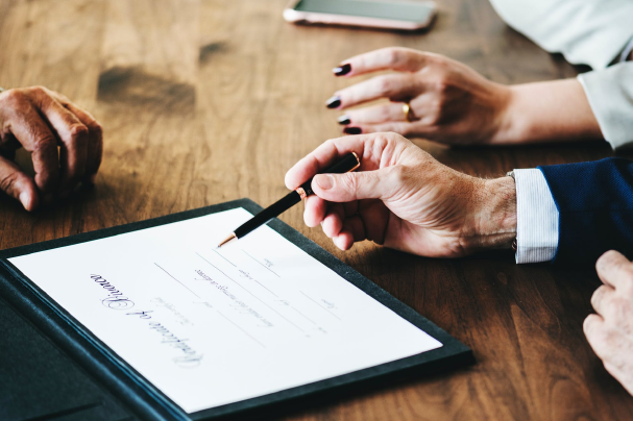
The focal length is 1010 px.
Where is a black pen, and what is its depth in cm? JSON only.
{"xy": [291, 198], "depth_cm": 78.2}
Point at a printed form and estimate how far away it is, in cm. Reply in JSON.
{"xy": [219, 308], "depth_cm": 69.1}
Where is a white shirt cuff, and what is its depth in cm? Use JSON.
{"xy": [535, 218], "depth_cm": 78.0}
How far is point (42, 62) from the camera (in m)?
1.095
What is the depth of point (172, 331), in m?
0.667
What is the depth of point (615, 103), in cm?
94.6
